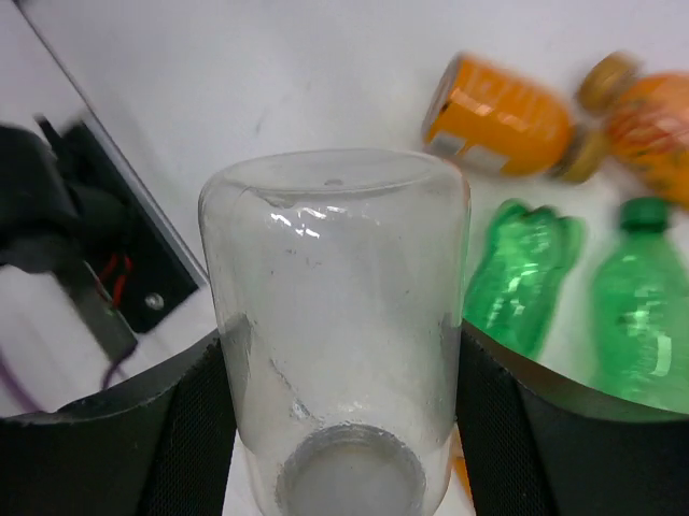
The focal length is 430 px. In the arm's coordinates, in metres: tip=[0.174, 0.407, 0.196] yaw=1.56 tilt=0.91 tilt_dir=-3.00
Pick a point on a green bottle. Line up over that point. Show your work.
Green bottle: pixel (532, 244)
Going straight down, the gripper lands at: (396, 293)
Offset right in the picture ≈ 0.089 m
Offset up in the picture ≈ 0.034 m
Picture right, in the arm's axes = (cos(yaw), sin(yaw)) = (cos(1.56), sin(1.56)) = (0.011, 1.000)
Picture up, in the arm's axes = (-sin(yaw), cos(yaw)) = (-1.000, 0.011)
Move = offset right × picture right + offset up × picture up = 0.089 × (0.011, 1.000) + 0.034 × (-1.000, 0.011) = (-0.033, 0.089) m
Target = tip + move = (0.174, 0.407) + (-0.033, 0.089) = (0.141, 0.496) m
Length of the move = √((-0.033)² + 0.089²) = 0.095 m
Lined up to begin with (within 0.02 m)? 0.095 ≥ 0.02, so no
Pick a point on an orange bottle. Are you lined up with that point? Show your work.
Orange bottle: pixel (647, 124)
Going straight down, the gripper lands at: (396, 293)
Offset right in the picture ≈ 0.156 m
Offset up in the picture ≈ 0.106 m
Picture right, in the arm's axes = (cos(yaw), sin(yaw)) = (cos(1.56), sin(1.56)) = (0.011, 1.000)
Picture up, in the arm's axes = (-sin(yaw), cos(yaw)) = (-1.000, 0.011)
Move = offset right × picture right + offset up × picture up = 0.156 × (0.011, 1.000) + 0.106 × (-1.000, 0.011) = (-0.104, 0.157) m
Target = tip + move = (0.174, 0.407) + (-0.104, 0.157) = (0.070, 0.564) m
Length of the move = √((-0.104)² + 0.157²) = 0.188 m
Lined up (within 0.02 m)? 0.188 ≥ 0.02, so no
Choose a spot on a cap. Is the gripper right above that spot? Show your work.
Cap: pixel (644, 212)
Going straight down, the gripper lands at: (396, 293)
Offset right in the picture ≈ 0.163 m
Offset up in the picture ≈ 0.056 m
Picture right, in the arm's axes = (cos(yaw), sin(yaw)) = (cos(1.56), sin(1.56)) = (0.011, 1.000)
Picture up, in the arm's axes = (-sin(yaw), cos(yaw)) = (-1.000, 0.011)
Move = offset right × picture right + offset up × picture up = 0.163 × (0.011, 1.000) + 0.056 × (-1.000, 0.011) = (-0.054, 0.164) m
Target = tip + move = (0.174, 0.407) + (-0.054, 0.164) = (0.120, 0.571) m
Length of the move = √((-0.054)² + 0.164²) = 0.173 m
Lined up (within 0.02 m)? 0.173 ≥ 0.02, so no
